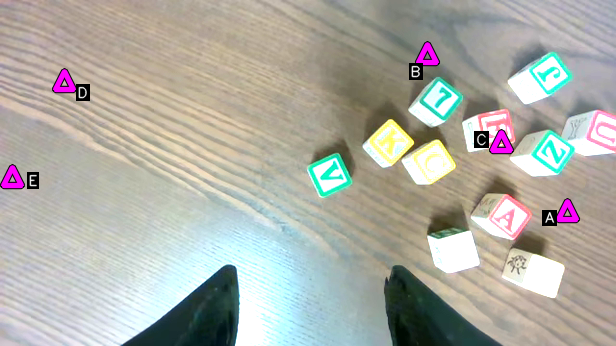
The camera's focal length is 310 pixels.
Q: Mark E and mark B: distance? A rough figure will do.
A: 42 cm.
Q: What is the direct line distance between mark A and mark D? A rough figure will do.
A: 51 cm.
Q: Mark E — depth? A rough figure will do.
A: 30 cm.
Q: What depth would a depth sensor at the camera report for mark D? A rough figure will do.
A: 30 cm.
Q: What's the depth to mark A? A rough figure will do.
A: 30 cm.
